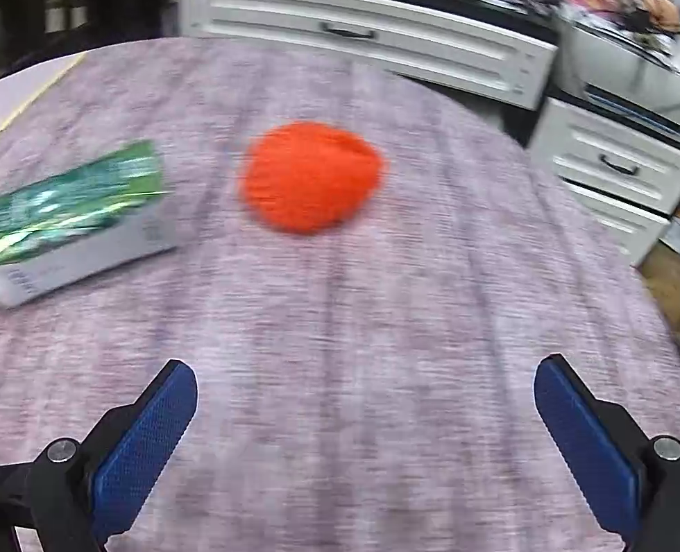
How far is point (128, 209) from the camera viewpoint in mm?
182

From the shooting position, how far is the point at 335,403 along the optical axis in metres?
0.183

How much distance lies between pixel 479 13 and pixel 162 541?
2.799ft

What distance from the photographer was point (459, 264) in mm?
247

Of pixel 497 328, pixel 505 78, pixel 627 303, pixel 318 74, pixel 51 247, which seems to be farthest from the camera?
pixel 505 78

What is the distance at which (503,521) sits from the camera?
15.0cm

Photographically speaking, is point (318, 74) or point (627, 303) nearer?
point (627, 303)

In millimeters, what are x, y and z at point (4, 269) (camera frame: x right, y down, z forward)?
(-166, 1, 162)

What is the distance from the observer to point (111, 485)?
68mm

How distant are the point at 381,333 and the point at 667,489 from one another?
163mm

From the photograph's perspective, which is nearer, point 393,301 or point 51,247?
point 51,247

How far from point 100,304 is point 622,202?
1031mm

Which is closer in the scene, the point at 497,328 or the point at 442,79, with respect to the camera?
the point at 497,328

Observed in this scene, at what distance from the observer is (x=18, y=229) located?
16.4 centimetres

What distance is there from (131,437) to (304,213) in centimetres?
17.6

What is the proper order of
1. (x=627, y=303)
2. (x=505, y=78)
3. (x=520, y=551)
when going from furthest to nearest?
(x=505, y=78), (x=627, y=303), (x=520, y=551)

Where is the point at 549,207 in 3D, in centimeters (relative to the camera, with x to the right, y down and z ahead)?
(16.1, -5.1, 29.6)

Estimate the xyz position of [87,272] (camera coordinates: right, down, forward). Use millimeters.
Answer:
(-135, 1, 199)

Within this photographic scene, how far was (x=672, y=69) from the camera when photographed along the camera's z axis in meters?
0.553

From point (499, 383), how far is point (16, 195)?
26.4cm

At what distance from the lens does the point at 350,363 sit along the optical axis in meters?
0.197

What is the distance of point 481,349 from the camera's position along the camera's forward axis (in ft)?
0.685

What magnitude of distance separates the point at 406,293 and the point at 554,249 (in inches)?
4.67
